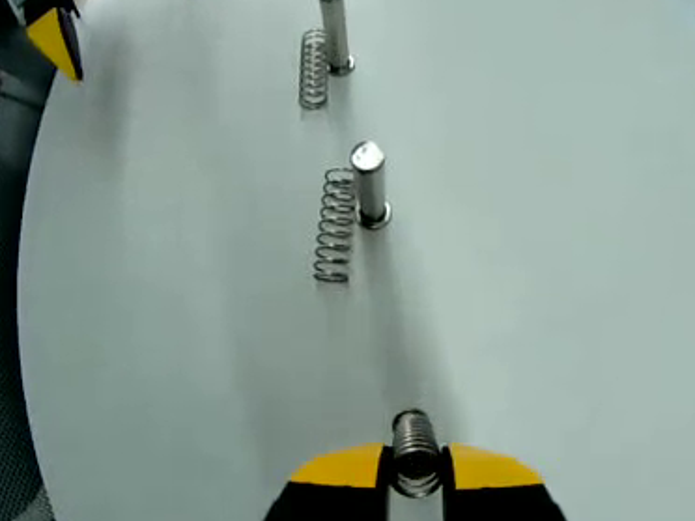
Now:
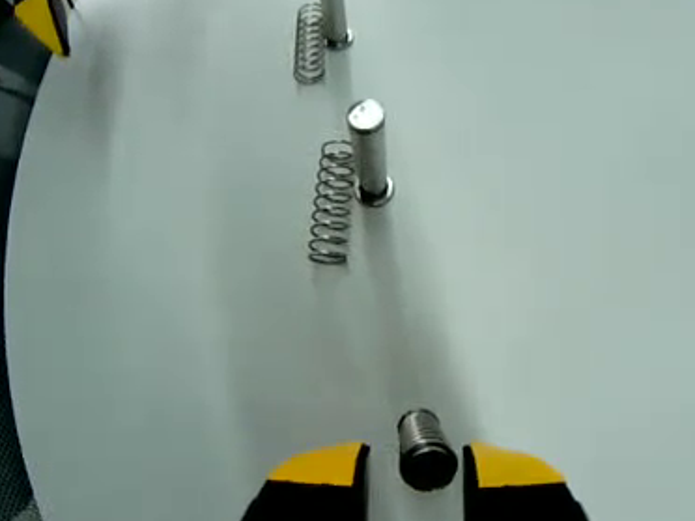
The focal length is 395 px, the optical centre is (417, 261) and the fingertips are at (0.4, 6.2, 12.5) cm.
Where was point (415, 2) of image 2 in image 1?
[415, 28]
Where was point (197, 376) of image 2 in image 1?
[209, 383]
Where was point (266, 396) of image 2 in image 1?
[275, 403]
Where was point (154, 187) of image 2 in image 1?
[165, 205]
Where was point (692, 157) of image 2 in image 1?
[676, 180]
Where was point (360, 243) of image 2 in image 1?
[360, 263]
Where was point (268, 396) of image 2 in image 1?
[276, 403]
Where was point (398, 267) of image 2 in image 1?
[395, 284]
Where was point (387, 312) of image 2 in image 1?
[385, 326]
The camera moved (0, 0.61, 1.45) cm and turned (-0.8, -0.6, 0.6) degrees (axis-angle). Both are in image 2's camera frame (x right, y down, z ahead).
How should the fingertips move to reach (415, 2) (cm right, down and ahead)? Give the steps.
In image 1: (415, 28)
Lens distortion: too large to triangulate
Estimated depth ~ 19.7 cm
Right of the camera ~ -0.1 cm
Down from the camera ~ -15.3 cm
From the fingertips = (right, down, depth) - fingertips = (-0.1, -15.3, 19.7) - (0.4, 6.2, 12.5) = (-0.5, -21.5, 7.2) cm
If I closed now, would that point be between the fingertips? no
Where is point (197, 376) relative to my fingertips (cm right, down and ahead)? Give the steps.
In image 1: (209, 383)
Lens distortion: too large to triangulate
Estimated depth ~ 14.4 cm
Right of the camera ~ -9.4 cm
Down from the camera ~ 4.9 cm
From the fingertips = (right, down, depth) - fingertips = (-9.4, 4.9, 14.4) - (0.4, 6.2, 12.5) = (-9.8, -1.3, 1.9) cm
If I closed now, would that point be between the fingertips? no
